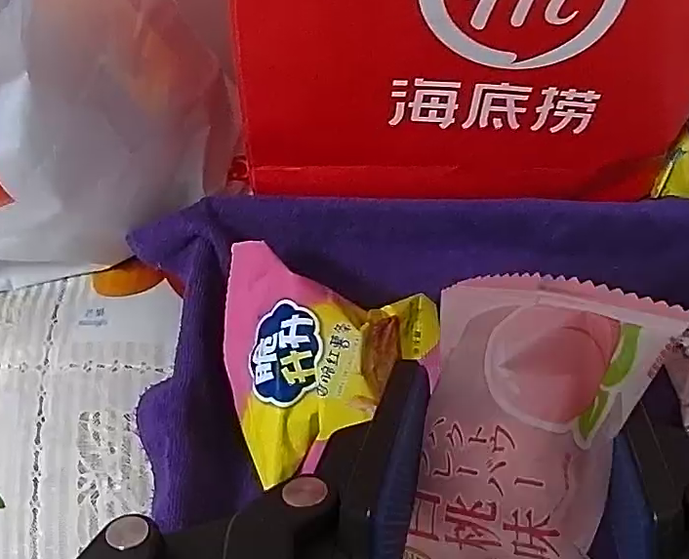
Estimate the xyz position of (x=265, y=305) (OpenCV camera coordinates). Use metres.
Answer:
(-0.030, 0.010, 0.226)

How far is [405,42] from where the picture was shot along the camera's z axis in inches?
8.68

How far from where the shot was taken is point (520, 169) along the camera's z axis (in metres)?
0.28

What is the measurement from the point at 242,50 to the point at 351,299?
0.13m

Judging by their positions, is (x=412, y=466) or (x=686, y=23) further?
(x=686, y=23)

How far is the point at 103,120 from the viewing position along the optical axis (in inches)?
8.87

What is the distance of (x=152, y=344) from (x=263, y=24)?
153mm

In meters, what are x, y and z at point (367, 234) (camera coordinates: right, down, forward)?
(0.011, -0.021, 0.289)

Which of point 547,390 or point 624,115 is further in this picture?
point 624,115

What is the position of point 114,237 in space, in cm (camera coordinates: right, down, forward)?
(-11.2, -1.7, 27.4)

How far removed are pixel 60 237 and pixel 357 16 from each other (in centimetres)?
16.4

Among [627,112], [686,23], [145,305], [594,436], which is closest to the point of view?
[594,436]

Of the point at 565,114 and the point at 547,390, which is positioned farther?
the point at 565,114

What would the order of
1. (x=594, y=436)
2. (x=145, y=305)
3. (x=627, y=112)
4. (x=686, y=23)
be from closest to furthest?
1. (x=594, y=436)
2. (x=686, y=23)
3. (x=627, y=112)
4. (x=145, y=305)

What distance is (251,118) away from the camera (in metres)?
0.25

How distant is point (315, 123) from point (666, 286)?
202 millimetres

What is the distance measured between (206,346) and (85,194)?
8.4 cm

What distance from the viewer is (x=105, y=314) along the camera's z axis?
11.24 inches

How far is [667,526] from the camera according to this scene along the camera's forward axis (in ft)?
0.21

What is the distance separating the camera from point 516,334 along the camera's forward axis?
0.11 m

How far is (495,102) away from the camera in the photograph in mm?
246

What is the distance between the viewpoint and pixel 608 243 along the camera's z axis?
0.958 feet

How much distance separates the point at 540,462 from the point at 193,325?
17.4cm
